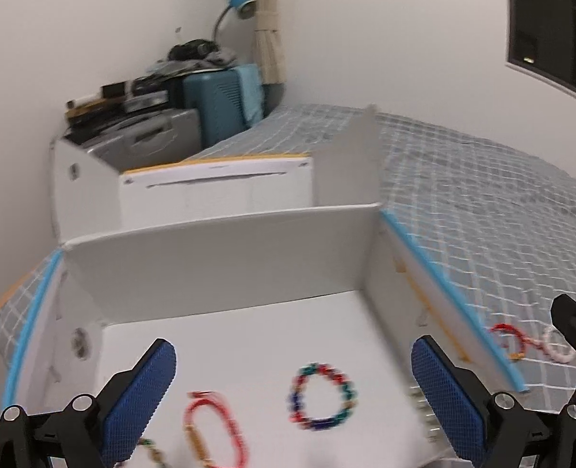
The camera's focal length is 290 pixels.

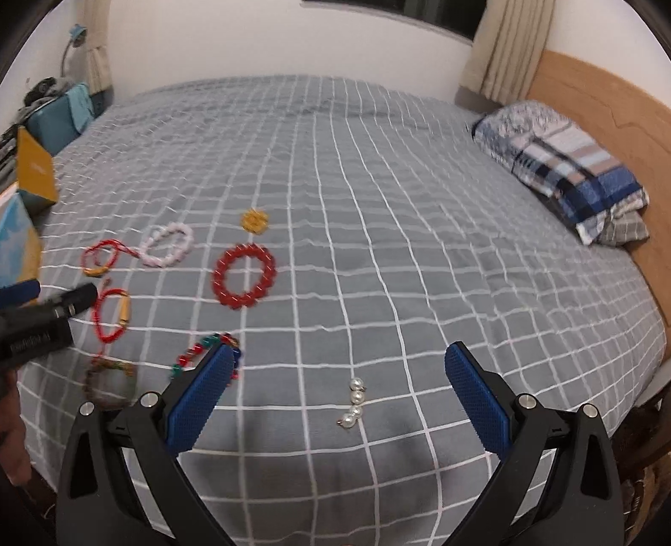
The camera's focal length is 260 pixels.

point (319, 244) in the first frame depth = 305mm
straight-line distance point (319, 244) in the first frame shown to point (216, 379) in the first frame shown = 173mm
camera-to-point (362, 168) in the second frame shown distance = 478mm
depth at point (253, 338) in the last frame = 216mm
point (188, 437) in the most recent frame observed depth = 63mm
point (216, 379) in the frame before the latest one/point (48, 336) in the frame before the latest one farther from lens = point (216, 379) in the frame before the latest one
